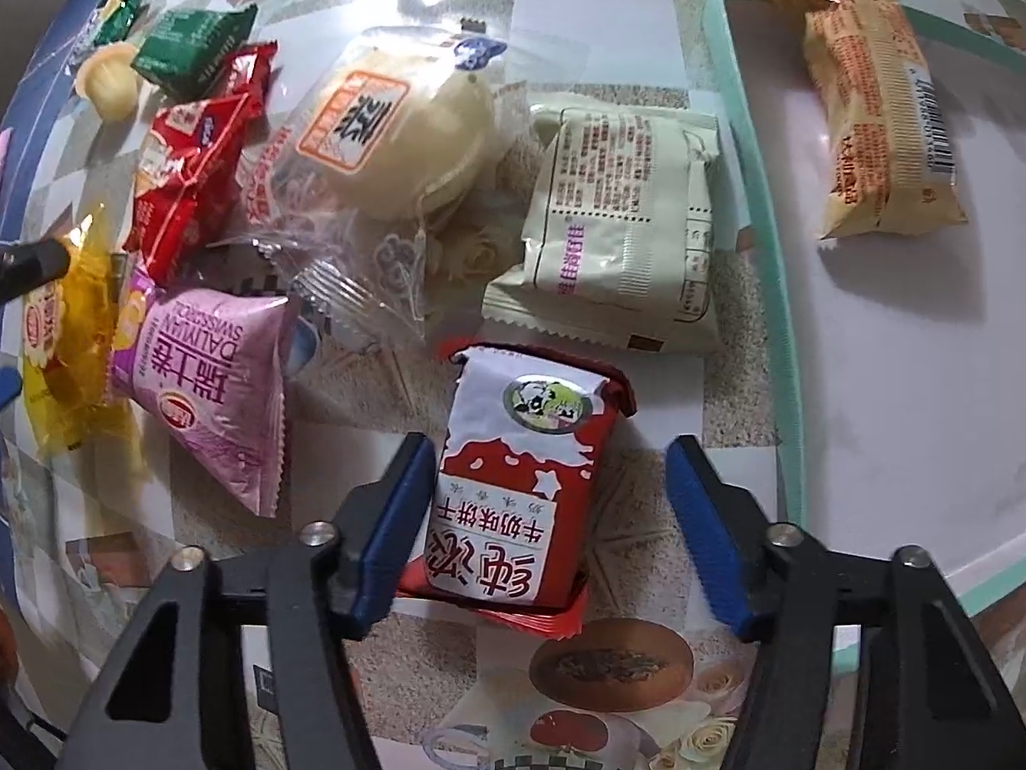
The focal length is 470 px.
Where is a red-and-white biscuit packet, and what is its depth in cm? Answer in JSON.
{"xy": [519, 475], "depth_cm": 10.9}
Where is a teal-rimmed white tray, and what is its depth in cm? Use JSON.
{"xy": [948, 365], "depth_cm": 12.5}
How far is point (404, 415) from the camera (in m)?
0.139
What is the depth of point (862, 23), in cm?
10.4
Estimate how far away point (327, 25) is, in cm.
17.0
